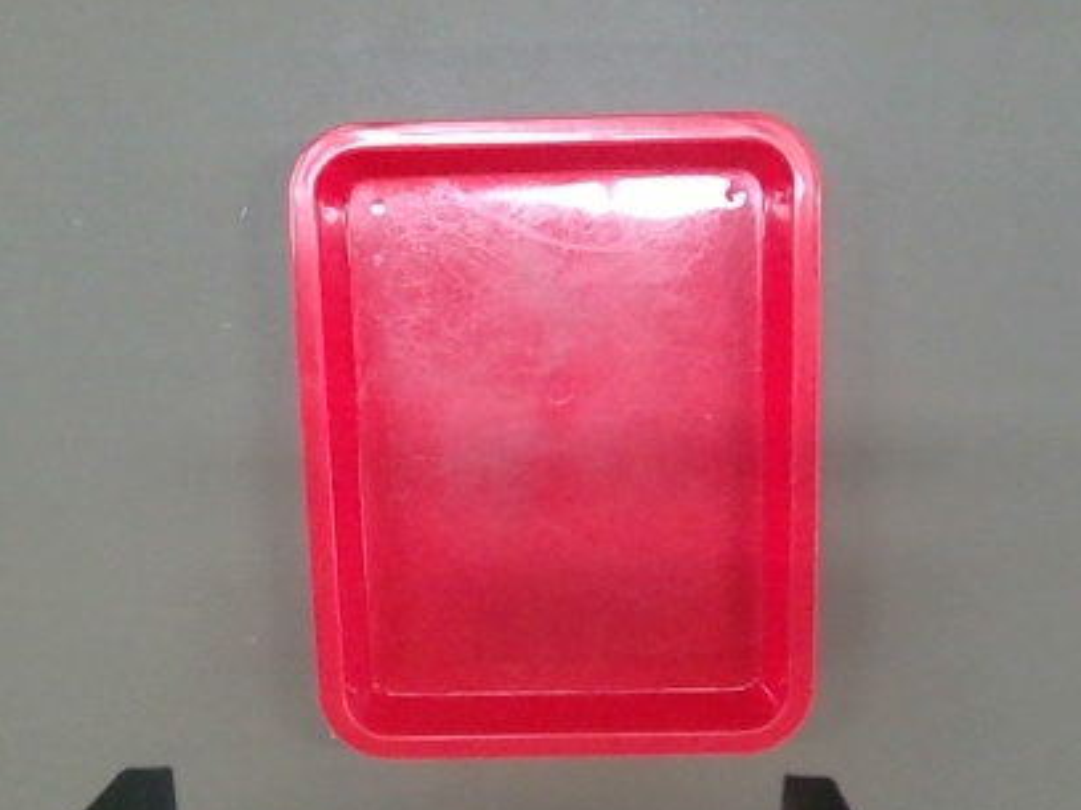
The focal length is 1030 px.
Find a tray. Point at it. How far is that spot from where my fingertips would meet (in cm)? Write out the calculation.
Where the fingertips would meet: pixel (489, 798), depth ≈ 16.4 cm
Tray: pixel (559, 314), depth ≈ 54.4 cm
Ahead = object depth − fingertip depth = 54.4 − 16.4 = 38.0 cm
Right of the fingertips ≈ 1.2 cm
Down from the fingertips ≈ -11.7 cm
Distance = √(ahead² + right² + down²) = √(38.0² + 1.2² + (-11.7)²) = 39.8 cm
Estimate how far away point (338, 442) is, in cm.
53.8
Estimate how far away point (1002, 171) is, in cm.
53.1
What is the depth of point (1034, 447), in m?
0.551
